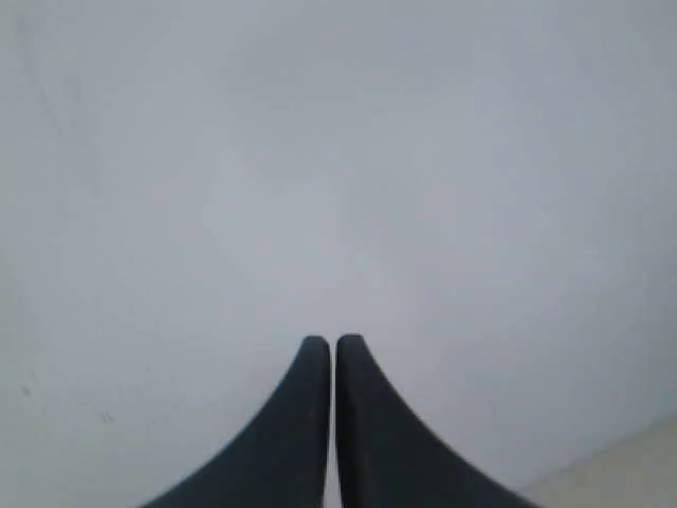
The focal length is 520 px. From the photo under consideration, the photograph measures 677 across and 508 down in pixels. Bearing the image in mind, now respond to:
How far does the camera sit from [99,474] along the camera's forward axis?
0.732 meters

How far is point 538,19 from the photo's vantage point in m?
0.591

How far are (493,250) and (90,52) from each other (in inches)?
21.83

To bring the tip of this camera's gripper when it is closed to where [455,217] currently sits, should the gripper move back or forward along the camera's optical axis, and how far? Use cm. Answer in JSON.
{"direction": "forward", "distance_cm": 50.7}

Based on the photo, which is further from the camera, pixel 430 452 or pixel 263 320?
pixel 263 320

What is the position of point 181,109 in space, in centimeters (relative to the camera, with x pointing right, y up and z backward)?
(-19.4, 15.1, -65.1)

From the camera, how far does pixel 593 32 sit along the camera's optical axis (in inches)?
23.06

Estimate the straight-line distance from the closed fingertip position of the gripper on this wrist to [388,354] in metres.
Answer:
0.554

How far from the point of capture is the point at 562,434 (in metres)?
0.633

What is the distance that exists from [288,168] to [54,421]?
48.7cm

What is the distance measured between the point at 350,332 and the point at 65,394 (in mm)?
412

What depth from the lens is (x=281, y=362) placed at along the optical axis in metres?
0.676

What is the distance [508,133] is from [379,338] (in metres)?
0.291

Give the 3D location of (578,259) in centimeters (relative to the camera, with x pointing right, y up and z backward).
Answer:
(28.2, -3.4, -61.5)

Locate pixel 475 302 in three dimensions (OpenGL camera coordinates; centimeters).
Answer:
(16.8, -8.6, -63.6)

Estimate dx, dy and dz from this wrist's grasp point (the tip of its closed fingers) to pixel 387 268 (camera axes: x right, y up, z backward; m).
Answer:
(0.063, -0.014, -0.524)

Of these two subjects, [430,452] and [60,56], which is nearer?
[430,452]

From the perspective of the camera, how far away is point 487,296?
63.4 cm

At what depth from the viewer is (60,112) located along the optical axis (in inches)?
26.68

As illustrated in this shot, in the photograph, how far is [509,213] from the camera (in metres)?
0.618

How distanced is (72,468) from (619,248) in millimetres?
773

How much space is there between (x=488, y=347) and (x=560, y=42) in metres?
0.363

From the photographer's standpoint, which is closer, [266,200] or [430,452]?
[430,452]

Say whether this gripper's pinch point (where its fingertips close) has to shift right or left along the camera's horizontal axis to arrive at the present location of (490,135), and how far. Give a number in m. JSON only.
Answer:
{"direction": "right", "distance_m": 0.179}

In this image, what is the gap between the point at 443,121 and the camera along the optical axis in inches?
24.24
